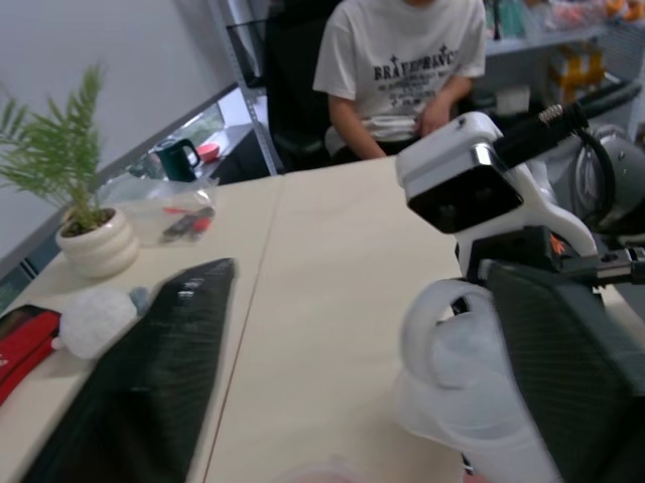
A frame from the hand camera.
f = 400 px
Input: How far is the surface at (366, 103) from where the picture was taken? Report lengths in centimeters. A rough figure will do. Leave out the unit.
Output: 109
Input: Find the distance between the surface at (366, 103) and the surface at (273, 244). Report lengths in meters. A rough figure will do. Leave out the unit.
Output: 0.70
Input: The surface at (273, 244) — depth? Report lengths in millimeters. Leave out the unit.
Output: 555
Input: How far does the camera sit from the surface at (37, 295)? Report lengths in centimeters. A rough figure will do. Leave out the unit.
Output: 55
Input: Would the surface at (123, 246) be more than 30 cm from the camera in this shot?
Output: Yes
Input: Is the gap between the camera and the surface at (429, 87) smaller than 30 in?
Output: No
